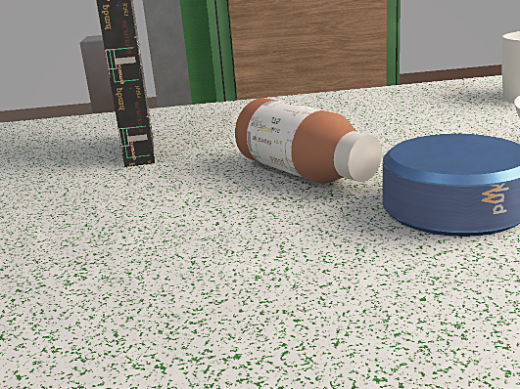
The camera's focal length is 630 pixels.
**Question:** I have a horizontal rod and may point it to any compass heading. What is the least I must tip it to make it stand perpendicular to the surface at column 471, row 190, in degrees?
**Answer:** 2 degrees

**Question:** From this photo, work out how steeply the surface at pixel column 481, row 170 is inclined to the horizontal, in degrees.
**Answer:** 2 degrees

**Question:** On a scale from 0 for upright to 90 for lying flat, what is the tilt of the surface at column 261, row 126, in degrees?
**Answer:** 30 degrees

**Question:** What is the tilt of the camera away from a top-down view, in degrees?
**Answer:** 69 degrees

